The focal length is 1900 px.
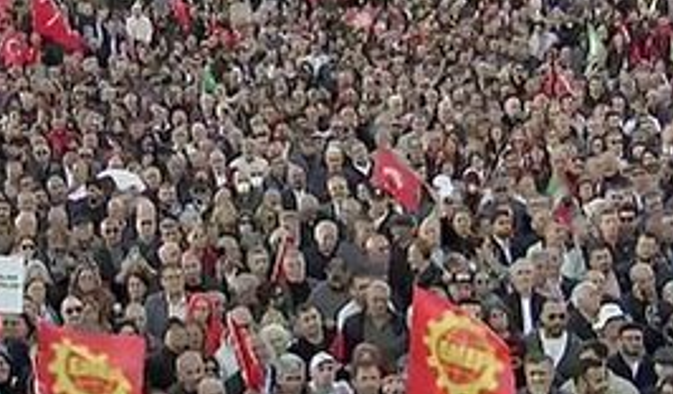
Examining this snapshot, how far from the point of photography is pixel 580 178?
13.5m

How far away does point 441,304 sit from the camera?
7.32 m

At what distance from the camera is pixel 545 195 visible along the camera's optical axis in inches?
523

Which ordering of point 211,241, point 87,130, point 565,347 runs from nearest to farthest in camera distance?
1. point 565,347
2. point 211,241
3. point 87,130

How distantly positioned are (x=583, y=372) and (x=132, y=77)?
1333 centimetres

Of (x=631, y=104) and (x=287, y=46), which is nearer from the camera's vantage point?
(x=631, y=104)

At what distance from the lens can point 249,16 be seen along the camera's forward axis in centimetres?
2830

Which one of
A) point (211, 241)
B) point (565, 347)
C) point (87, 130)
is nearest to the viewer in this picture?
point (565, 347)

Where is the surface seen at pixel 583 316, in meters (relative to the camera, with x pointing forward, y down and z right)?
(9.79, 0.62, 1.27)

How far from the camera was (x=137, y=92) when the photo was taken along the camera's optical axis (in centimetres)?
1988

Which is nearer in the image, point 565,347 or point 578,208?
point 565,347

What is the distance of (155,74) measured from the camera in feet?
71.7

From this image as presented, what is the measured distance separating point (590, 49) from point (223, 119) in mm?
6835

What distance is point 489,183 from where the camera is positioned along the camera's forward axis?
13836mm

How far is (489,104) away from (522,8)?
1117 cm

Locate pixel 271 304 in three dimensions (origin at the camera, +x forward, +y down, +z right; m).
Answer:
(10.57, 0.60, -0.36)

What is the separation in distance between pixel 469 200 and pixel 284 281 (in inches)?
105

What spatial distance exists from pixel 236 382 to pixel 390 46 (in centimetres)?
1523

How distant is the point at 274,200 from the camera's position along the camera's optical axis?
12.7 meters

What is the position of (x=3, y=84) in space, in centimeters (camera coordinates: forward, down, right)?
(2070, -122, -362)

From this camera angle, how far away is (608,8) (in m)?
27.9

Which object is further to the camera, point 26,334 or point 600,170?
point 600,170

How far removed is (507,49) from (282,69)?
9.74 ft
